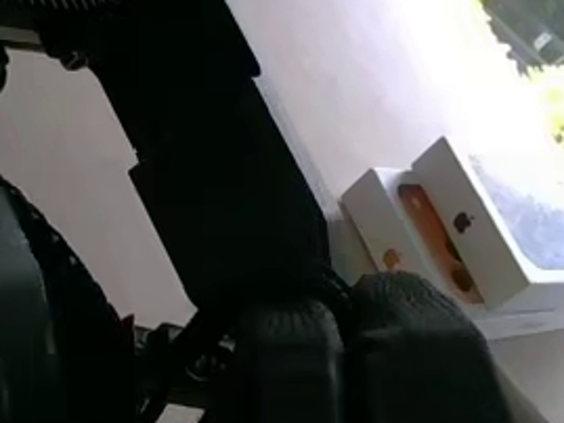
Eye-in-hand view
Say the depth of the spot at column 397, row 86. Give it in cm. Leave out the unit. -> 56.5
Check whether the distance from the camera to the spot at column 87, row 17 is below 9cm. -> No
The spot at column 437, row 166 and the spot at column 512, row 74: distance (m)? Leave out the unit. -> 0.333
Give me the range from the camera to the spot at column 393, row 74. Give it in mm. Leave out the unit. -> 575
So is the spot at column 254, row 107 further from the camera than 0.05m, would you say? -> Yes
